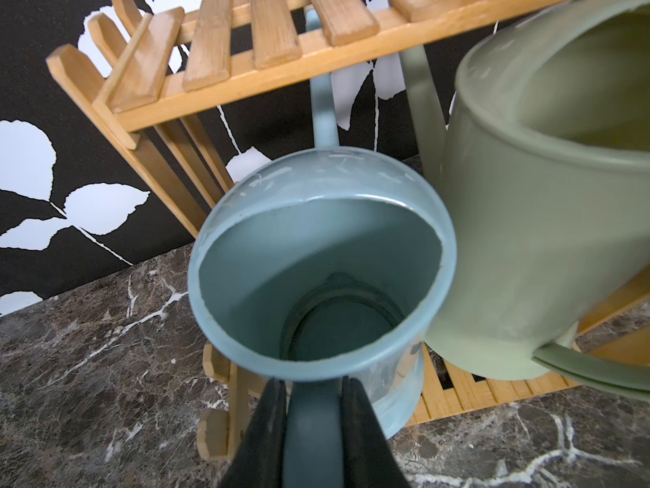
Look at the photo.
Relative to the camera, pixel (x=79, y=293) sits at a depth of 41.6 cm.
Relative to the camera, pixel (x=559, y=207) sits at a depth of 9.5 cm.
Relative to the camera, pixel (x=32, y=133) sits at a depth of 26.9 cm.
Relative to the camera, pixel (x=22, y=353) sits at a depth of 37.4 cm.
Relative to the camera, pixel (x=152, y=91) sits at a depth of 11.0 cm.
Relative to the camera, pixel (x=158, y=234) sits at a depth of 41.6 cm.
